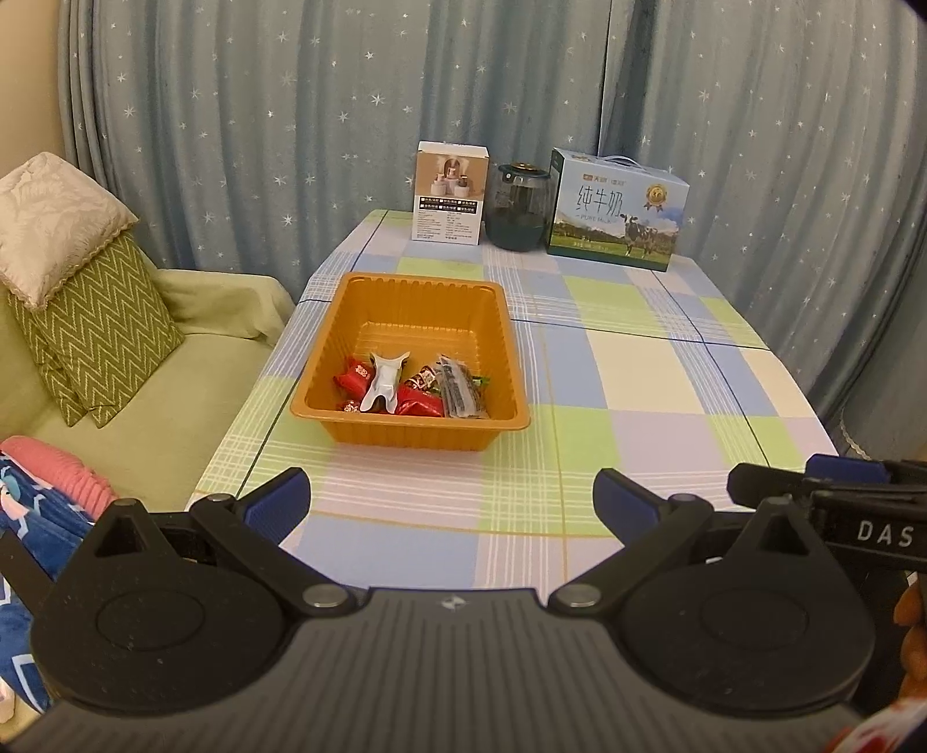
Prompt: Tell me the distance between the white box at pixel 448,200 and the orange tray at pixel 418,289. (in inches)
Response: 12.1 inches

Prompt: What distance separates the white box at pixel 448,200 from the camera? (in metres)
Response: Approximately 0.790 metres.

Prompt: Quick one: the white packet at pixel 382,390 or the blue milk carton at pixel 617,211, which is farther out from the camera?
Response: Farther: the blue milk carton

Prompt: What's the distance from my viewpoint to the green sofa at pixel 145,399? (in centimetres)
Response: The camera is 86.3 centimetres from the green sofa at pixel 145,399.

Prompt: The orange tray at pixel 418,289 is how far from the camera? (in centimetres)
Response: Close to 57.6 centimetres.

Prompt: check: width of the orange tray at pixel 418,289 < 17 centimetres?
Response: no

